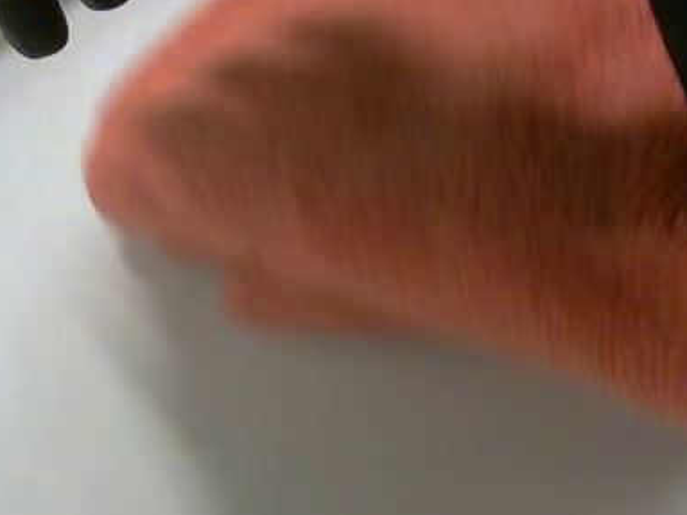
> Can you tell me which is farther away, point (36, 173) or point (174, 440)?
Point (36, 173)
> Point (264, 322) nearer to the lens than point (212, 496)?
No
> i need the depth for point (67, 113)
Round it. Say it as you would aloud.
Thirty-seven centimetres
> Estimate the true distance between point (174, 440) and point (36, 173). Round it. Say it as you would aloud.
Twenty centimetres
